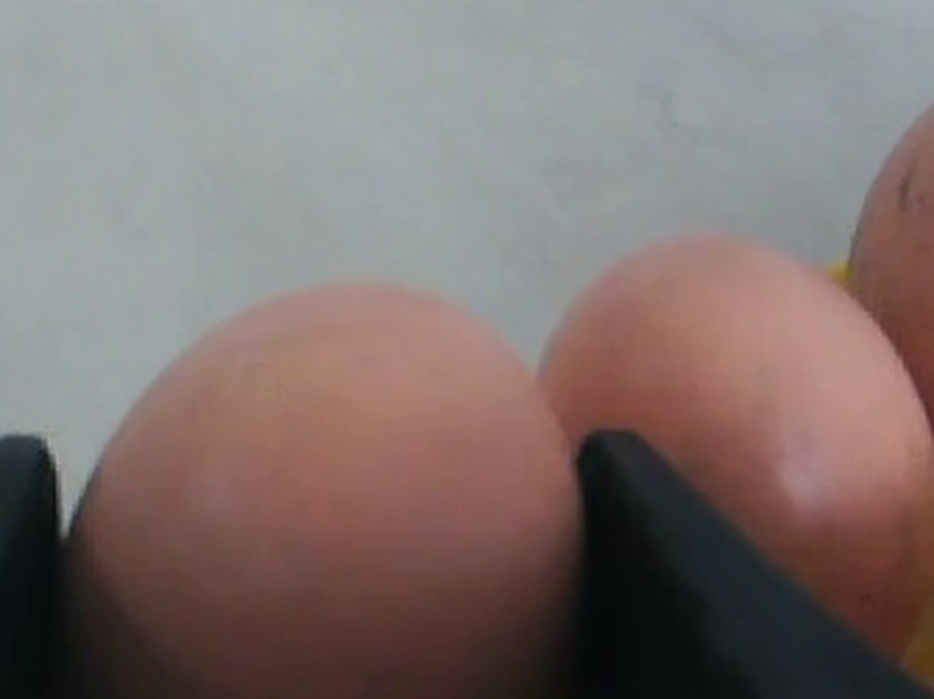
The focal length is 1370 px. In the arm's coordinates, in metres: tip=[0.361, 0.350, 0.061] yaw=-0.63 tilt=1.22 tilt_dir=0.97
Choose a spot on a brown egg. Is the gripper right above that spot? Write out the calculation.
Brown egg: pixel (316, 616)
Spot straight below the gripper: (317, 533)
Error right in the picture ≈ 0.001 m
Error up in the picture ≈ -0.019 m
Picture right, in the arm's axes = (cos(yaw), sin(yaw)) = (cos(-0.63), sin(-0.63)) = (0.808, -0.589)
Picture up, in the arm's axes = (-sin(yaw), cos(yaw)) = (0.589, 0.808)
Move = error right · picture right + error up · picture up = 0.001 · (0.808, -0.589) + (-0.019) · (0.589, 0.808) = (-0.010, -0.016) m
Goal = tip + move = (0.361, 0.350) + (-0.010, -0.016) = (0.351, 0.334) m
Length of the move = √((-0.010)² + (-0.016)²) = 0.019 m
Lined up (within 0.02 m)? 0.019 < 0.02, so yes
